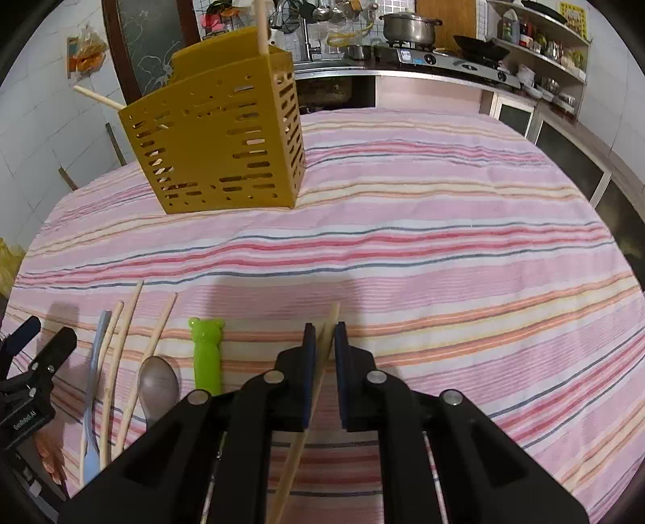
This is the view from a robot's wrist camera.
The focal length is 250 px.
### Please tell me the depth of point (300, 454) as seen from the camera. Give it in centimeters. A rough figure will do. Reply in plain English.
Point (300, 454) is at a depth of 9 cm.

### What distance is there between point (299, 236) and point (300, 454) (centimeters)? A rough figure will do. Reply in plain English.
The real-world distance between point (299, 236) and point (300, 454) is approximately 14 cm.

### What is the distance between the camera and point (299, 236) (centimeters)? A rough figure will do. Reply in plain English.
Relative to the camera, point (299, 236) sits at a depth of 18 cm.

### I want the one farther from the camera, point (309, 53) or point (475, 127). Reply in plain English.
Between point (309, 53) and point (475, 127), the greater distance from the camera belongs to point (309, 53).

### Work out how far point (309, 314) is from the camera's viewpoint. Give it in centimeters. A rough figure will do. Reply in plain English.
The camera is separated from point (309, 314) by 15 cm.

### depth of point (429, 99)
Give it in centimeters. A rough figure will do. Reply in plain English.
Point (429, 99) lies at roughly 83 cm from the camera.

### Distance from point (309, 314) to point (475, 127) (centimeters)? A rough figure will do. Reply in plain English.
The distance separating point (475, 127) and point (309, 314) is roughly 38 cm.

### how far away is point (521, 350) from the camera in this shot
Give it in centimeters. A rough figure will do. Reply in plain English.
Point (521, 350) sits 11 cm from the camera.

